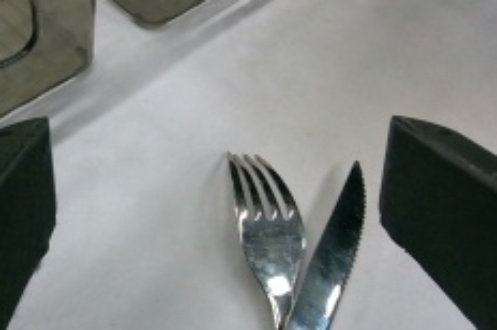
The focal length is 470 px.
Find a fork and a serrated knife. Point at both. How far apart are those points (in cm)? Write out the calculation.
Fork: at (264, 230), depth ≈ 16.7 cm
Serrated knife: at (324, 262), depth ≈ 17.0 cm
Difference in the image plane ≈ 2.6 cm
Depth difference = 17.0 - 16.7 = 0.3 cm
Total distance = √(difference in the image plane² + depth difference²) = √(2.6² + 0.3²) = 2.6 cm
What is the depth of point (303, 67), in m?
0.250
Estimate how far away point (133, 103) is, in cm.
21.4
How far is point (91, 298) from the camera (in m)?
0.158
